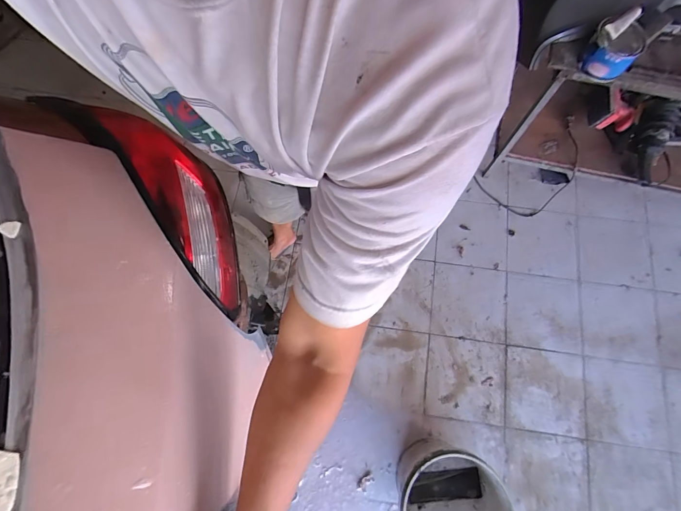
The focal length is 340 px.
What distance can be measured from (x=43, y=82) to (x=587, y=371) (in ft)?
5.58

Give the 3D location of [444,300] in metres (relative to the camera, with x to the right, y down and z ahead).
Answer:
(0.420, 0.181, 1.356)

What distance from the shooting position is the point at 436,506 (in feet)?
3.31

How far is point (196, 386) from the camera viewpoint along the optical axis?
0.39 metres

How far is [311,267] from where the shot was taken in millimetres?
265

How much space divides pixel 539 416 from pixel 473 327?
394mm

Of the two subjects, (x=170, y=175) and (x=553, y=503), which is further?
(x=553, y=503)

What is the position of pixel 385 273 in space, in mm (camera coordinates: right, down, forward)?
(34, 14, 256)

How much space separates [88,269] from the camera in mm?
345

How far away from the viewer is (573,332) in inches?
51.65

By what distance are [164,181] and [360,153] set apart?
0.40 m

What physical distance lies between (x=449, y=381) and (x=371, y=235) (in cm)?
122.8

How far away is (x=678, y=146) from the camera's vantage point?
1339 millimetres

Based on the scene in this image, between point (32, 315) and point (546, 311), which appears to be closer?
point (32, 315)

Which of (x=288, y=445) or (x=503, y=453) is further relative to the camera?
(x=503, y=453)

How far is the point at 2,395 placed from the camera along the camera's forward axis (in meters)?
0.28

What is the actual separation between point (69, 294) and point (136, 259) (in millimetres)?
64

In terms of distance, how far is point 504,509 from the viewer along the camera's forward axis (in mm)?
939

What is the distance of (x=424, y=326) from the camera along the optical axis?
4.360ft

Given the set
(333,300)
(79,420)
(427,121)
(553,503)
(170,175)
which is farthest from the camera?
(553,503)

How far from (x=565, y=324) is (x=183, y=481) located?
1430mm

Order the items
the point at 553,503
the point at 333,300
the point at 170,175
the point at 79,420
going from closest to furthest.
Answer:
the point at 333,300, the point at 79,420, the point at 170,175, the point at 553,503

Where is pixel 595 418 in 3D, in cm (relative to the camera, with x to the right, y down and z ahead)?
(94.1, 60.3, 121.7)
